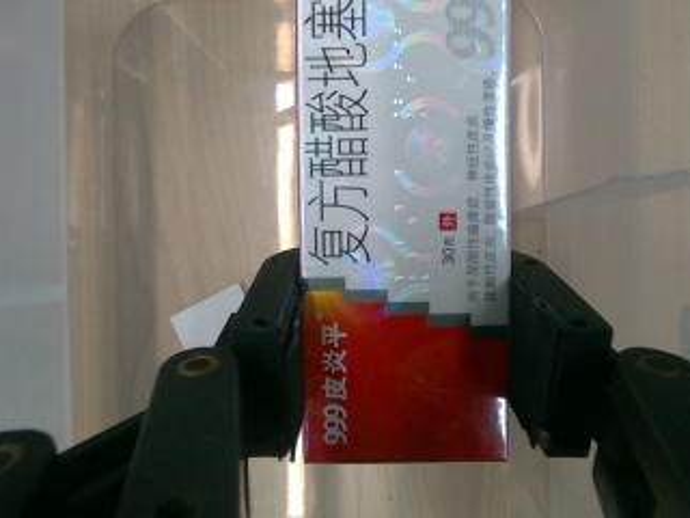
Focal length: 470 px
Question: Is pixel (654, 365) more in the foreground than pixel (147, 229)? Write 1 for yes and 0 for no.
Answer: 1

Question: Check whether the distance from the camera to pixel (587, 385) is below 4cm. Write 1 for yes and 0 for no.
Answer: 0

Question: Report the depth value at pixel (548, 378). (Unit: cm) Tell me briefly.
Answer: 7.3cm.

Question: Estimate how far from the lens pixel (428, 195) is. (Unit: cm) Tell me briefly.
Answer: 8.7cm from the camera.

